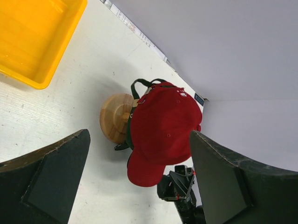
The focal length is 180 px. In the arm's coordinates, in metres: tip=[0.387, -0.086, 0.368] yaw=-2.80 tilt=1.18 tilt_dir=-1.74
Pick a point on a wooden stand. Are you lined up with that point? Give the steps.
Wooden stand: at (116, 116)
Where the gripper would land if it went straight down: (17, 127)
Error right in the picture ~ 0.235 m
Error up in the picture ~ 0.029 m
Picture right, in the arm's axes = (cos(yaw), sin(yaw)) = (cos(-2.80), sin(-2.80)) = (-0.942, -0.335)
Picture up, in the arm's axes = (-sin(yaw), cos(yaw)) = (0.335, -0.942)
Move = error right * picture right + error up * picture up = 0.235 * (-0.942, -0.335) + 0.029 * (0.335, -0.942) = (-0.212, -0.106) m
Goal = tip + move = (0.387, -0.086) + (-0.212, -0.106) = (0.175, -0.192) m
Length of the move = sqrt((-0.212)**2 + (-0.106)**2) = 0.237 m
Lined up (within 0.02 m)? 0.237 >= 0.02, so no
